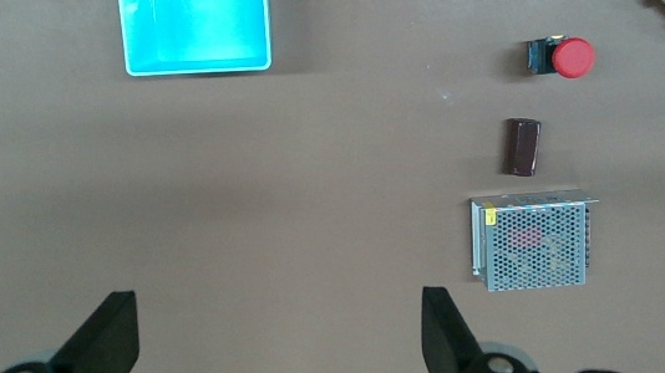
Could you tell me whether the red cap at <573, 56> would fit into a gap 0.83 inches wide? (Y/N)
N

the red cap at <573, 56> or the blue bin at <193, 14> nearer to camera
The red cap is nearer.

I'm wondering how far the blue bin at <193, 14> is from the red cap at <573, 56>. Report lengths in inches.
They're about 15 inches apart.

